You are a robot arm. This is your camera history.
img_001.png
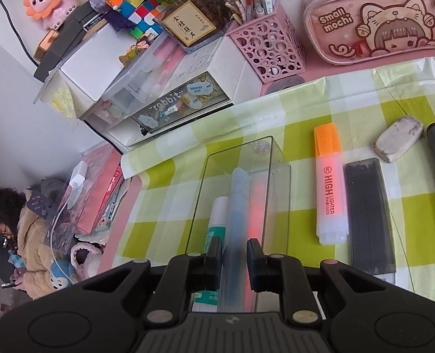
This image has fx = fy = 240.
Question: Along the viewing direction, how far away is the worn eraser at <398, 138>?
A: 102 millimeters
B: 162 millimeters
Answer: B

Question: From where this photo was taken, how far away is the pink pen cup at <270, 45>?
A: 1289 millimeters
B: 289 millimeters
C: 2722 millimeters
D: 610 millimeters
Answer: B

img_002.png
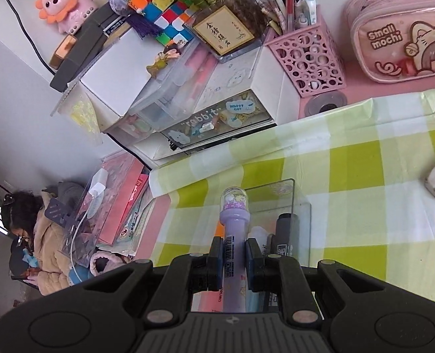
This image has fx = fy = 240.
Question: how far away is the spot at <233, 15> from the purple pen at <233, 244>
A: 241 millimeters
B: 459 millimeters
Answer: A

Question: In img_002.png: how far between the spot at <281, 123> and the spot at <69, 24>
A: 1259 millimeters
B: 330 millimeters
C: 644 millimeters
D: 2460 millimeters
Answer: B

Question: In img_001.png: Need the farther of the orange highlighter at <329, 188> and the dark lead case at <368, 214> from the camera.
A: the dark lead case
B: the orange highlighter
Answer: B

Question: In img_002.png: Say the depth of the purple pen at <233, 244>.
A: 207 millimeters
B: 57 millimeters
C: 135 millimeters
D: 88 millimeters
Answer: C

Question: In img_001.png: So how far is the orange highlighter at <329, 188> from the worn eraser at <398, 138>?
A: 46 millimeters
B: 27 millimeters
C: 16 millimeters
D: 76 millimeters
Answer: D

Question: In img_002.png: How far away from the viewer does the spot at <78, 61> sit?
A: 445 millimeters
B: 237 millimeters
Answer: B

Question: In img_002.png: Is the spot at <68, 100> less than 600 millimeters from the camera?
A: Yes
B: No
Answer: A

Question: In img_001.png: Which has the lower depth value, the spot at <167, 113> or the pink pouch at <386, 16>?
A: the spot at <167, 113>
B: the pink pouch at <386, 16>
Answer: B

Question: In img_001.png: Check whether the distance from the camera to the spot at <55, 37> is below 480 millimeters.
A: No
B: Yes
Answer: B

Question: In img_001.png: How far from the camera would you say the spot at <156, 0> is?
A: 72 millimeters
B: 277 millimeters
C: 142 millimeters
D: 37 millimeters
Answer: B

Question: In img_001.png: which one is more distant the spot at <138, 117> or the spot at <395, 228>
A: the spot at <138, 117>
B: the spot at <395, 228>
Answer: A

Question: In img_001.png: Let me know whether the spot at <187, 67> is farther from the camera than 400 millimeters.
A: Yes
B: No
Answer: B

